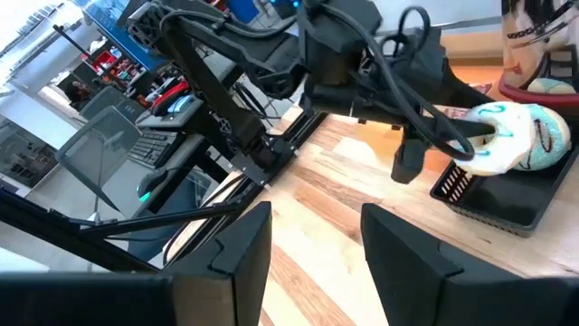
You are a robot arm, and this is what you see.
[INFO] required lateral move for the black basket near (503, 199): right
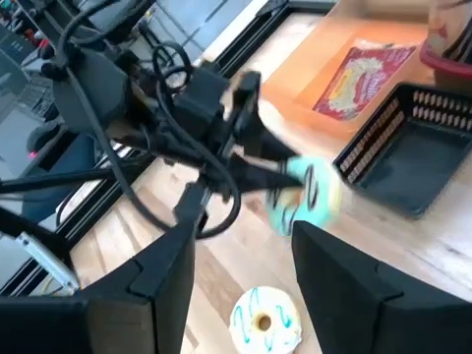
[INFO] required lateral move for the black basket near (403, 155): right
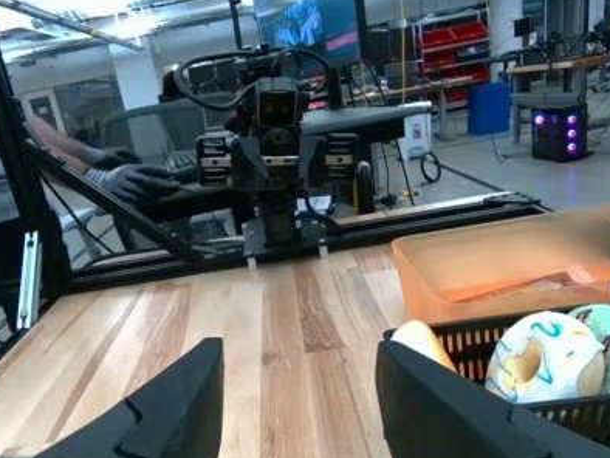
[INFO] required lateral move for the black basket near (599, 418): right
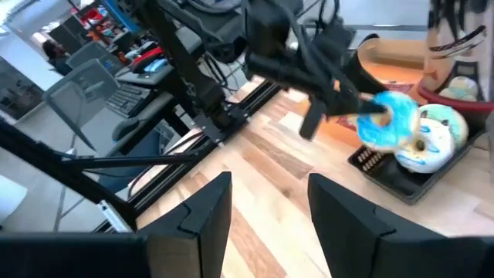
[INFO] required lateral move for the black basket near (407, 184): right
